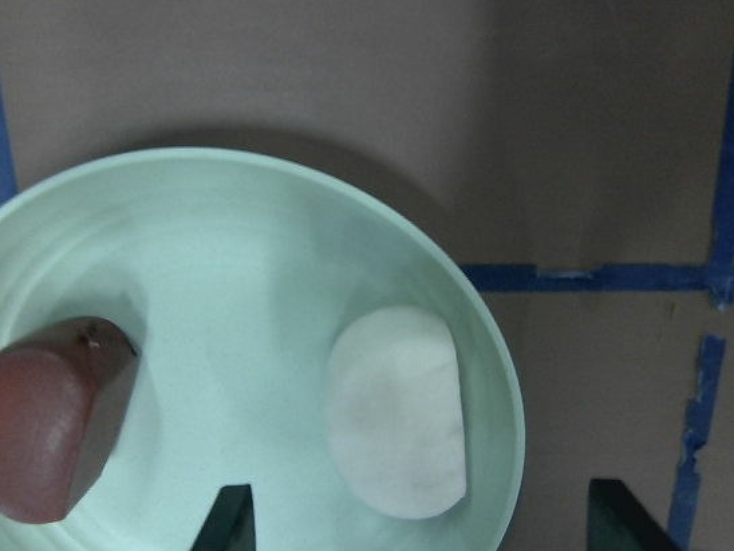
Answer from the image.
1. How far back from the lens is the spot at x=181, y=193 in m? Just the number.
0.191
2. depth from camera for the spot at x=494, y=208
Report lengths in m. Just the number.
0.205
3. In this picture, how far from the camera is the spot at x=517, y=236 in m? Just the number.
0.207
